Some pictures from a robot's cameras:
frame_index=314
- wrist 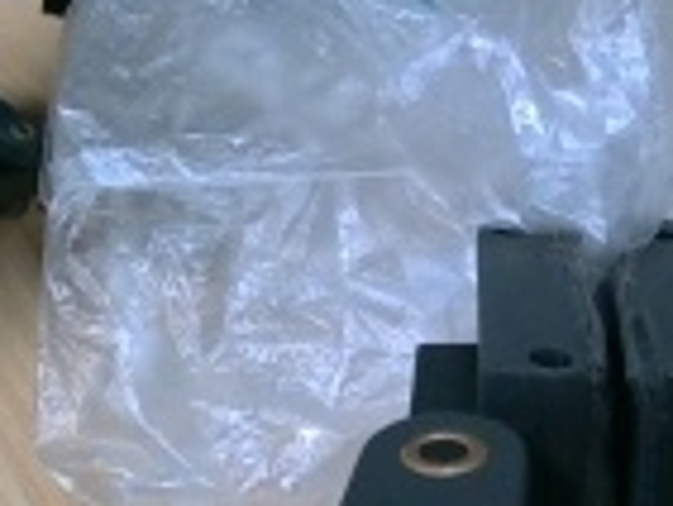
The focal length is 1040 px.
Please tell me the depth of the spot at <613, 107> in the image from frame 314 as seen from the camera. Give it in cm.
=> 11.5
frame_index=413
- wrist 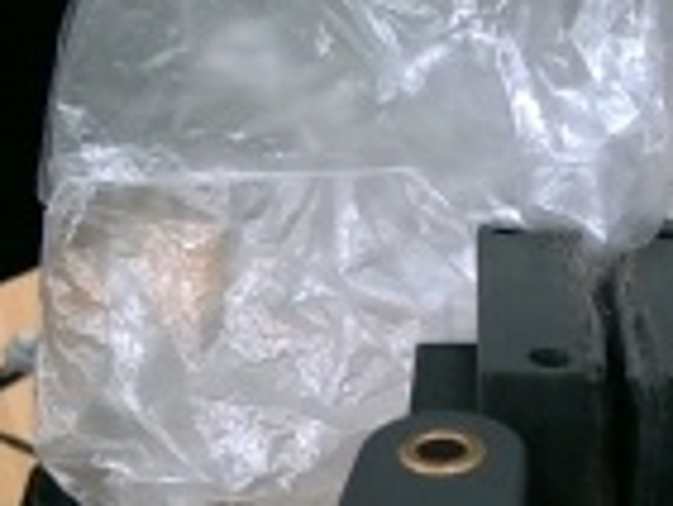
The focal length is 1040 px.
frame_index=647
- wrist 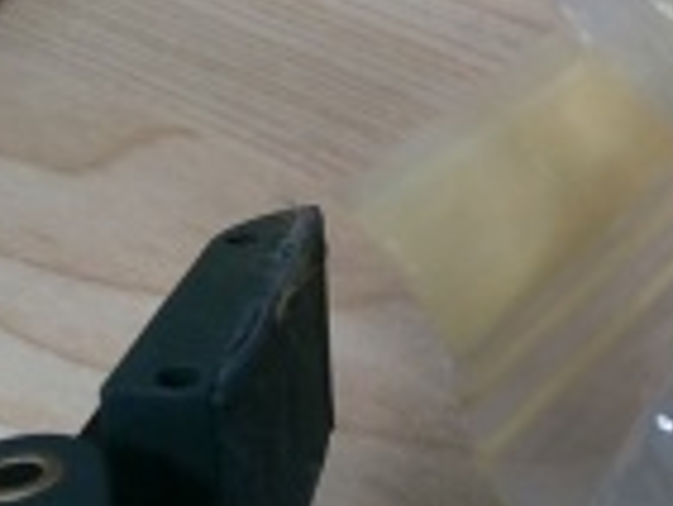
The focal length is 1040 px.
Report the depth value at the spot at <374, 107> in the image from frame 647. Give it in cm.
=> 14.6
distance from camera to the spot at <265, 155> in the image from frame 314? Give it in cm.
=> 13.9
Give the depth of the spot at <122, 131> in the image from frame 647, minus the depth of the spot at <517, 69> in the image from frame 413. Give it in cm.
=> 3.1
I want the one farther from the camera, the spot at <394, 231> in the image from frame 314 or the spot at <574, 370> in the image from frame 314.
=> spot at <394, 231> in the image from frame 314
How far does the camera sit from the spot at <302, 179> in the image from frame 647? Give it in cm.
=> 14.4
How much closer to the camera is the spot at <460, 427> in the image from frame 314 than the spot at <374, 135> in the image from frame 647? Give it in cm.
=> 6.7
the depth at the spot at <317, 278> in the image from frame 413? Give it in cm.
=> 13.2
